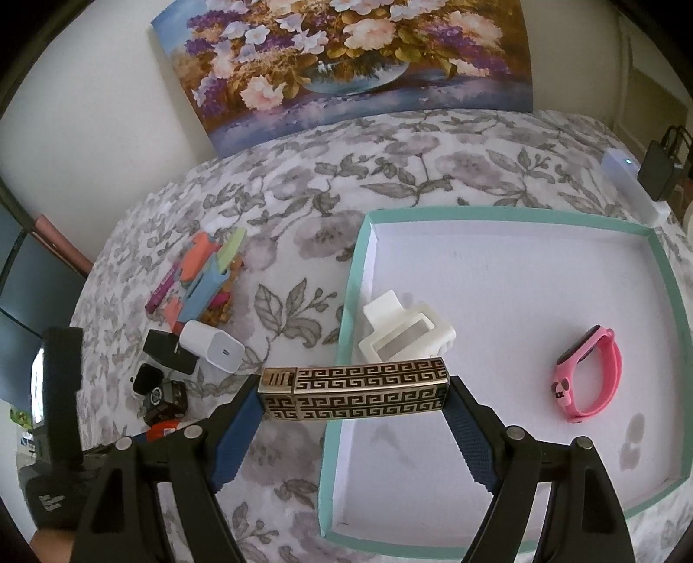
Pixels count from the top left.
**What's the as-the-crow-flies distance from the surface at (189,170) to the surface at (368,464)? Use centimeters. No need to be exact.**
73 centimeters.

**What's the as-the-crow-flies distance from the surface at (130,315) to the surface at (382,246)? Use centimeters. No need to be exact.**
37 centimeters.

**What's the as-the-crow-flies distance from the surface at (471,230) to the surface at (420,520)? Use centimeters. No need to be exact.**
22 centimeters.

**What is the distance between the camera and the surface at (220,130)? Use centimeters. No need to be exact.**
39 centimeters.

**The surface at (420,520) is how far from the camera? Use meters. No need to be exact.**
0.12 meters.

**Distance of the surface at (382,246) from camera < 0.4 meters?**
Yes.

